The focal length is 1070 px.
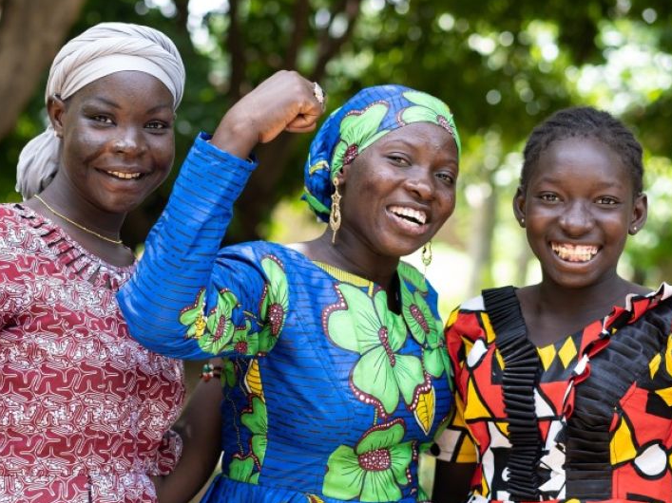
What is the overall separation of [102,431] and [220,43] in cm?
776

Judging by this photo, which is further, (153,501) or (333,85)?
(333,85)

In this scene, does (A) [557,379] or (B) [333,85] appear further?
(B) [333,85]

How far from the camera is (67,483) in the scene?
238 cm

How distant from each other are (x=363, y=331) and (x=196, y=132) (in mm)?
4137

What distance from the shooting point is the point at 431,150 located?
2680 mm

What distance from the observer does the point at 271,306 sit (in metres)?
2.55

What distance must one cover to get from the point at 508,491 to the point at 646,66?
888 cm

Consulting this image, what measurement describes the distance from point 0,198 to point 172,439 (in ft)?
23.5

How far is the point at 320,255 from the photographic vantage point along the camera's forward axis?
108 inches

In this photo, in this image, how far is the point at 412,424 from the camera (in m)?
2.67

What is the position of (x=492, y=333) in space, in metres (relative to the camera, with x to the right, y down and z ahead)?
(0.41, 0.21, 2.79)

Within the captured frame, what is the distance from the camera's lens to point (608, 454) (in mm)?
2526

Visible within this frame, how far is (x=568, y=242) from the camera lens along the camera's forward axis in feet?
8.71

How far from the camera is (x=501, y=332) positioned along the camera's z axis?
2.77 meters

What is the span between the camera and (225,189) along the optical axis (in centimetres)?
221

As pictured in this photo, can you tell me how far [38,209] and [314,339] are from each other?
2.39ft

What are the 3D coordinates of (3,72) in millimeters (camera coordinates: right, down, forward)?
(-1870, -1007, 5996)

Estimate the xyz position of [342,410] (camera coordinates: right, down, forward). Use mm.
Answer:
(16, 376, 2531)

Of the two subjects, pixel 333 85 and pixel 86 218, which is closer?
pixel 86 218

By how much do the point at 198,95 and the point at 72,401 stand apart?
5.14m
